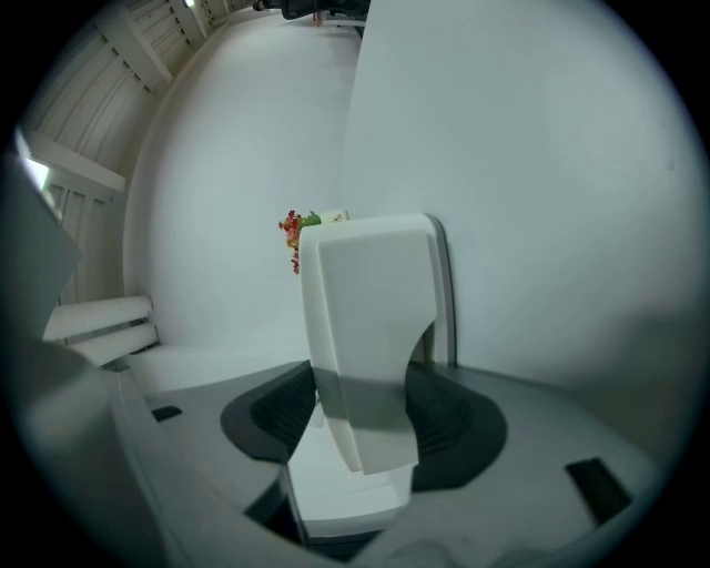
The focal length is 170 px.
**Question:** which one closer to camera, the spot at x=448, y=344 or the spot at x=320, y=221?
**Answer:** spot at x=448, y=344

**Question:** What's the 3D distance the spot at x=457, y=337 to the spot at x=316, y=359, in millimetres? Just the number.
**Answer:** 80

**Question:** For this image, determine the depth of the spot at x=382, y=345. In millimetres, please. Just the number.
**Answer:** 84

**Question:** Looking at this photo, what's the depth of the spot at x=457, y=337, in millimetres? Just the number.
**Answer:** 83

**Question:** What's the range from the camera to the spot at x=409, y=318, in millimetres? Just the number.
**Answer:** 85

